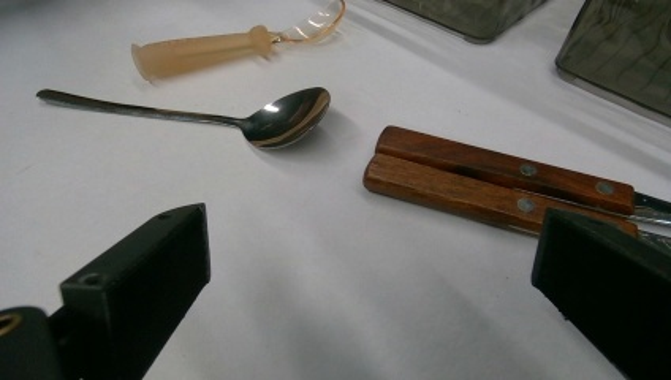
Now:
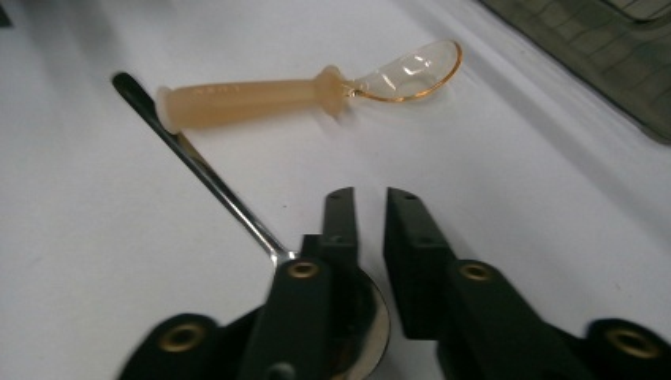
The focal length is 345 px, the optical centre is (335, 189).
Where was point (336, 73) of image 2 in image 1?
[264, 28]
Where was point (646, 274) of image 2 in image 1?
[474, 103]
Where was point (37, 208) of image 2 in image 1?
[29, 140]
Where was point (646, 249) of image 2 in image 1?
[473, 92]
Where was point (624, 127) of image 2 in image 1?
[454, 39]
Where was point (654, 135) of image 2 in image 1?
[471, 39]
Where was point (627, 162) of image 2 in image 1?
[458, 54]
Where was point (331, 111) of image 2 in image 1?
[263, 53]
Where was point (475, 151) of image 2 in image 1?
[363, 62]
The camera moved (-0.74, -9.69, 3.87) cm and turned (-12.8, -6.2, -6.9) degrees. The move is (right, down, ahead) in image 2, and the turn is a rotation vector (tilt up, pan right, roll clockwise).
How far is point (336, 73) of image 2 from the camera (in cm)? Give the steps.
Match in image 1: (264, 28)
Lens distortion: small
Corrected for the turn = (264, 28) rotated by (12.8, 6.2, 6.9) degrees = (322, -82)
Disparity in y = -82 - 73 = -155 px
Pixels from centre = -82 - 189 = -271 px
Depth = (focal length * move down - pixels from centre * move ahead) / disparity = (345 * (-9.69) - (-271) * 3.87) / (-155) = (-3343.05 - (-1048.77)) / (-155) = -2294.28 / (-155) = 14.8 cm
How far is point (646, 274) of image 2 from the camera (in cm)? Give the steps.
Match in image 1: (474, 103)
Lens distortion: small
Corrected for the turn = (474, 103) rotated by (12.8, 6.2, 6.9) degrees = (550, 30)
Disparity in y = 30 - 274 = -244 px
Pixels from centre = 30 - 189 = -159 px
Depth = (focal length * move down - pixels from centre * move ahead) / disparity = (345 * (-9.69) - (-159) * 3.87) / (-244) = (-3343.05 - (-615.33)) / (-244) = -2727.72 / (-244) = 11.2 cm
